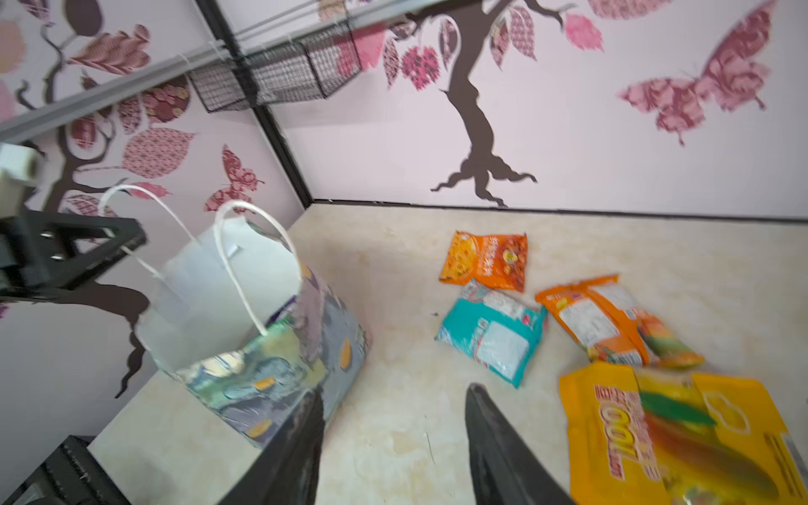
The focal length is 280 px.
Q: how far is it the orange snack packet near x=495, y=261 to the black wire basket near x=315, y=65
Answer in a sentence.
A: I'd say 23.2 inches.
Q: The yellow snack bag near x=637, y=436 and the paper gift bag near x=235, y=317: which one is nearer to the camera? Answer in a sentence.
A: The closer one is the yellow snack bag.
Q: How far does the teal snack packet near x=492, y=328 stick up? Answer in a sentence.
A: I'd say 1.6 inches.
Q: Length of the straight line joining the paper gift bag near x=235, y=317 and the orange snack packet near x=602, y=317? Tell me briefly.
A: About 20.4 inches.
